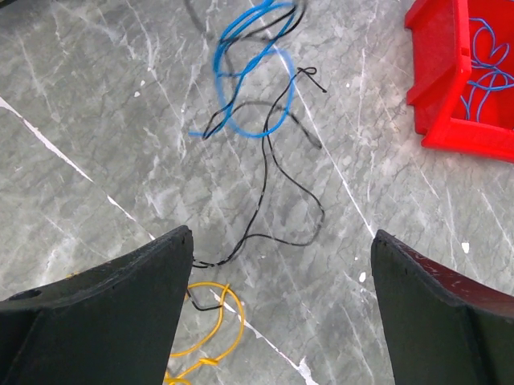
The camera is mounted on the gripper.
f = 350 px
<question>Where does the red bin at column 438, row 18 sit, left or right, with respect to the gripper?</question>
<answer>Right</answer>
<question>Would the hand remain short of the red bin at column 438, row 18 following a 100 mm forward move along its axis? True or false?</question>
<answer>True</answer>
